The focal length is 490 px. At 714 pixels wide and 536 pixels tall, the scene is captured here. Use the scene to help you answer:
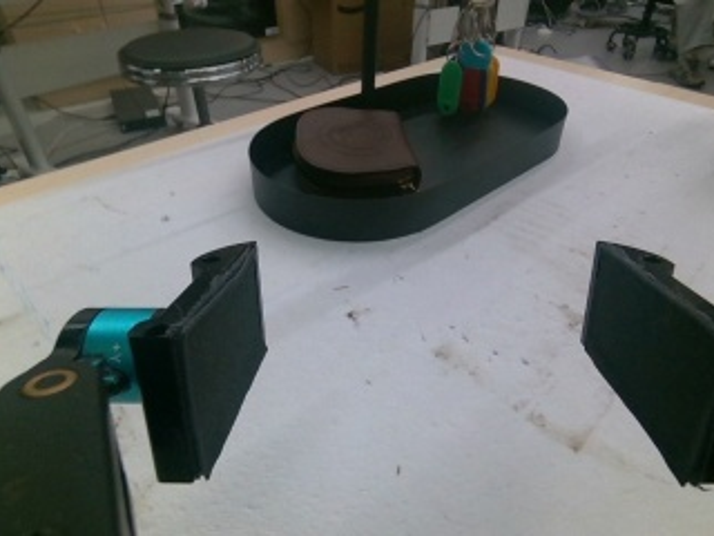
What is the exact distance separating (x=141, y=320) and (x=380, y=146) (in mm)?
289

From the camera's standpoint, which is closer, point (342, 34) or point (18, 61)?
point (18, 61)

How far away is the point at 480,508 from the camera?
17.4 centimetres

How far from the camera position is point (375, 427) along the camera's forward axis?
201 mm

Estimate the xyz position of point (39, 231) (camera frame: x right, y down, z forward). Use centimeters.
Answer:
(-20.2, -2.4, 31.7)

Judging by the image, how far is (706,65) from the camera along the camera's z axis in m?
2.731

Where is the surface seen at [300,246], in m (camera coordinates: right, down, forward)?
(-0.035, -0.013, 0.301)

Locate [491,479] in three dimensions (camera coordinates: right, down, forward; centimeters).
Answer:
(5.2, 8.1, 18.2)

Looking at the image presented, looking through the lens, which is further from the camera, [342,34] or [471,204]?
[342,34]

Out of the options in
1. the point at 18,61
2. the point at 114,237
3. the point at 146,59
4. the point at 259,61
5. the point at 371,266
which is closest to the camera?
the point at 371,266

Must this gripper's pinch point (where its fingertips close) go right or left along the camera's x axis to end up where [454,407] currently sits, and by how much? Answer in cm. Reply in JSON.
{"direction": "right", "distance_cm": 2.7}

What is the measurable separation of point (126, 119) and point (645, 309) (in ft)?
7.260

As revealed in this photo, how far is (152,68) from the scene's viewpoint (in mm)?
1033

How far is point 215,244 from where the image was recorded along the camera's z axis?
0.995 feet

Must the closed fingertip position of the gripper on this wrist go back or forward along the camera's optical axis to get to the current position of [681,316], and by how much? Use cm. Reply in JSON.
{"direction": "back", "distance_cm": 3.8}

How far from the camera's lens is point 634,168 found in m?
0.382

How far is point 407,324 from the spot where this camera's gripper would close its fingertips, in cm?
13.6

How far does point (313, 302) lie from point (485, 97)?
297 millimetres

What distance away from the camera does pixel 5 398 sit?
6.3 cm

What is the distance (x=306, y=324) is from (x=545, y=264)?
5.77 inches

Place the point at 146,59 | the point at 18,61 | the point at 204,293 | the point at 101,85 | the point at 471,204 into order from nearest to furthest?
the point at 204,293
the point at 471,204
the point at 146,59
the point at 18,61
the point at 101,85

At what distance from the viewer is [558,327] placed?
244 millimetres

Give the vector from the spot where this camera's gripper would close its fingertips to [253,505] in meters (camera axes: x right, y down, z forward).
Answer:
(-0.053, 0.078, 0.063)

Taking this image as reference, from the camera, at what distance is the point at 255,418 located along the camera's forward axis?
205 millimetres

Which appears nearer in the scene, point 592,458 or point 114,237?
point 592,458

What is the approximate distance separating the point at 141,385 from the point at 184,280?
214 mm

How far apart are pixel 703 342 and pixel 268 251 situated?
0.826 feet
